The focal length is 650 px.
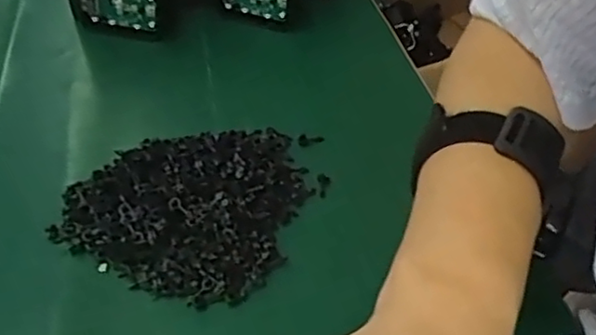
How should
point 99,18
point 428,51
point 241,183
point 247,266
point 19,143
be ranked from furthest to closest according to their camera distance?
point 428,51
point 19,143
point 99,18
point 241,183
point 247,266

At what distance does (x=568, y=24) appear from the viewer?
286 millimetres

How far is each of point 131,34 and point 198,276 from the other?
0.249 metres

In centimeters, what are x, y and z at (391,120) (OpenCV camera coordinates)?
(8.6, -4.3, 59.0)

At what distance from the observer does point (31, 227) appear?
0.639 metres

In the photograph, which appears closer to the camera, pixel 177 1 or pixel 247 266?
pixel 247 266

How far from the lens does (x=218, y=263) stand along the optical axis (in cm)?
35.1

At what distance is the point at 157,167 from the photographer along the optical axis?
0.402 meters

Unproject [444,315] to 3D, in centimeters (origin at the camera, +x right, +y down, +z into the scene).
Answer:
(5.4, 5.4, 23.7)

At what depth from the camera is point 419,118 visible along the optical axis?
1.963ft

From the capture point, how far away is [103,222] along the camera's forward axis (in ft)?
1.222

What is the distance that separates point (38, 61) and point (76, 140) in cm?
12.8

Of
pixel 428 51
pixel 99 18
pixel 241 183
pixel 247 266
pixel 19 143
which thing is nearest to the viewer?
pixel 247 266

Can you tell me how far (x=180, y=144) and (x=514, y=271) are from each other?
23.5cm

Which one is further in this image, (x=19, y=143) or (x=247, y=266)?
(x=19, y=143)

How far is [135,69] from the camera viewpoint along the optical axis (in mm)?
509

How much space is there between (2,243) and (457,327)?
0.515 metres

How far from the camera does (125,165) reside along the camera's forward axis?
400mm

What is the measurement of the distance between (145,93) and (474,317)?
355 millimetres

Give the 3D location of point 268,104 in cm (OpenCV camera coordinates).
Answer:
(-2.4, -5.3, 55.4)

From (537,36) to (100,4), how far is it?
0.357m

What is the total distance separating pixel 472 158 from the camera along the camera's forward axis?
0.292m
